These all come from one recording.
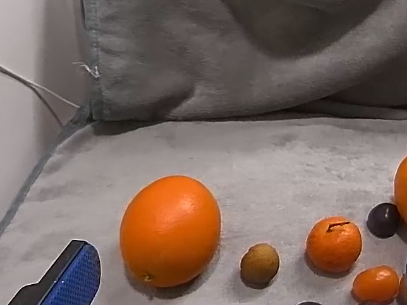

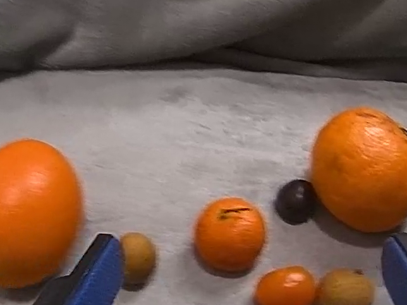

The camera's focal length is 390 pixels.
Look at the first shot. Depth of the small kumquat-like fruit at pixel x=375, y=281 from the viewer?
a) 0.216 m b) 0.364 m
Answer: a) 0.216 m
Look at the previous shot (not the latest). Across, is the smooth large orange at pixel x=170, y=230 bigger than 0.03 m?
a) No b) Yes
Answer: b) Yes
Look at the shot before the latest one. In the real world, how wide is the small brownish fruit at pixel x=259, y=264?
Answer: 0.025 m
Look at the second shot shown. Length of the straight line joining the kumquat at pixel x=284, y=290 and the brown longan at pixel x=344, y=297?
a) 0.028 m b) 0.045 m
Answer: a) 0.028 m
